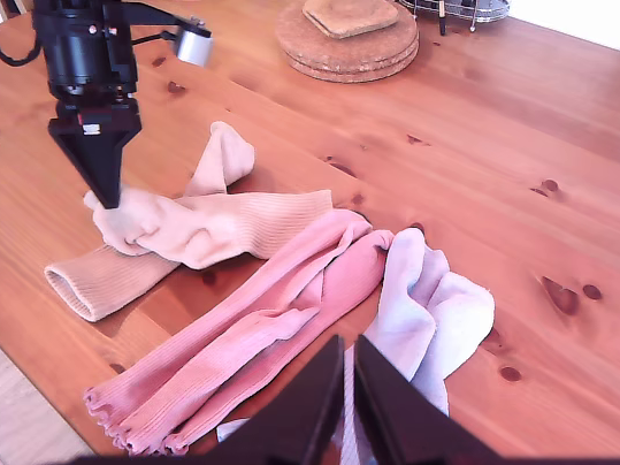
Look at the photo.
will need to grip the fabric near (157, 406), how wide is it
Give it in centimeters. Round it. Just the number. 7
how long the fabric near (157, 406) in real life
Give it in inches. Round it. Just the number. 10
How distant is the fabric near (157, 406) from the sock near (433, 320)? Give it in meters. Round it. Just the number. 0.19
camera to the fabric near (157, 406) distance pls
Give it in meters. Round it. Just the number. 0.33
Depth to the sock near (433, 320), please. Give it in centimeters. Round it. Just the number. 34
